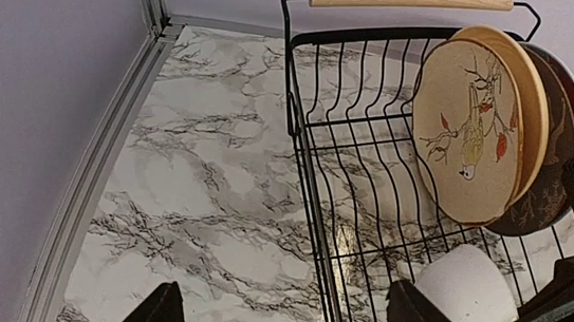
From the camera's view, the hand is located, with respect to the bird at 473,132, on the left.
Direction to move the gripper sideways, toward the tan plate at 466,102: right.
